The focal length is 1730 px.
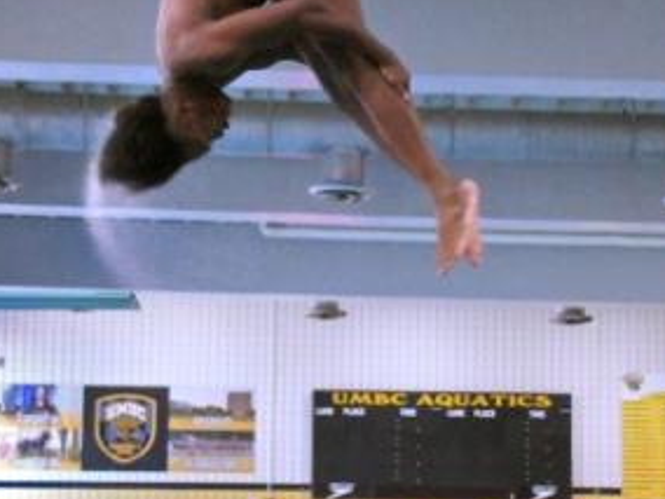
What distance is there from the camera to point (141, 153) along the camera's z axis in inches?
150

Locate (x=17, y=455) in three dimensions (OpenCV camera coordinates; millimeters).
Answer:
(-4827, 3165, 26778)

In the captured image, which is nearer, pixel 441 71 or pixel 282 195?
pixel 441 71

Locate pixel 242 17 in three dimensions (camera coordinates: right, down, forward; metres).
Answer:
(-0.19, -0.49, 3.67)

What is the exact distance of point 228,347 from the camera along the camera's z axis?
2716 cm

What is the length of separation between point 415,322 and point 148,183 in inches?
920

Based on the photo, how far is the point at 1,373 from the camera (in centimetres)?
2693

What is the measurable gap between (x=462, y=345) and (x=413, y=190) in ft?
37.7

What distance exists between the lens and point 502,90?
37.6ft

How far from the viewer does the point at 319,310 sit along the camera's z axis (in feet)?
77.3

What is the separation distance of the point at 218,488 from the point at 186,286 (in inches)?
352

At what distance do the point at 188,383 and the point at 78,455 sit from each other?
2002 mm

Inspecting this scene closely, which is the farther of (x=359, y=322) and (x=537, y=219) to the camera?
(x=359, y=322)

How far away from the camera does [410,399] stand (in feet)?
87.9

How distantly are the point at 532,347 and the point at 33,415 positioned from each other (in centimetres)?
784

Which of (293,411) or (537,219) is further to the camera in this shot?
(293,411)

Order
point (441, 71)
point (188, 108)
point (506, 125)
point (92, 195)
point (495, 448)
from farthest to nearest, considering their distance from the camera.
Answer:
1. point (495, 448)
2. point (506, 125)
3. point (441, 71)
4. point (92, 195)
5. point (188, 108)

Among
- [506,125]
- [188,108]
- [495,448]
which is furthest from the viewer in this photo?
[495,448]

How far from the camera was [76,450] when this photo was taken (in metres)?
26.7

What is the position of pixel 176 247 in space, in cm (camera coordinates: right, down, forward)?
(-166, -2, 1859)

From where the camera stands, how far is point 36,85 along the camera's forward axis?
15.0 m

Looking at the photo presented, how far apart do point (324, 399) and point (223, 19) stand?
23326 millimetres

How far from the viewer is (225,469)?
27.0 metres
